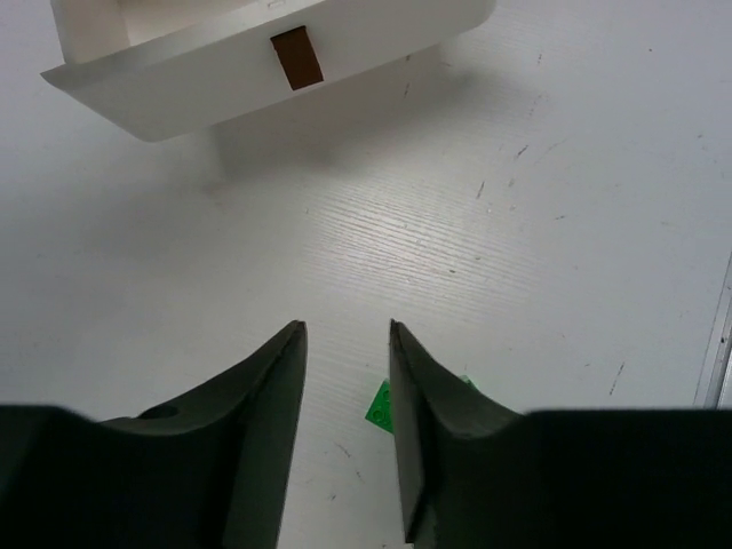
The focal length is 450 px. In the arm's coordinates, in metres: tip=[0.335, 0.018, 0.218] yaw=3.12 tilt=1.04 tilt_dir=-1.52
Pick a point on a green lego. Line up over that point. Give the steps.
Green lego: at (381, 406)
Going straight down, the gripper lands at: (389, 341)
Error right in the image ≈ -0.005 m
Error up in the image ≈ -0.047 m
Image right, in the arm's axes = (cos(yaw), sin(yaw)) = (cos(3.12), sin(3.12)) = (-1.000, 0.022)
Image up, in the arm's axes = (-sin(yaw), cos(yaw)) = (-0.022, -1.000)
Move = error right * image right + error up * image up = -0.005 * (-1.000, 0.022) + (-0.047) * (-0.022, -1.000) = (0.006, 0.047) m
New position = tip + move = (0.335, 0.018) + (0.006, 0.047) = (0.341, 0.065) m
Distance to move = sqrt(0.006^2 + 0.047^2) = 0.047 m
Already lined up (within 0.02 m)? 0.047 >= 0.02, so no
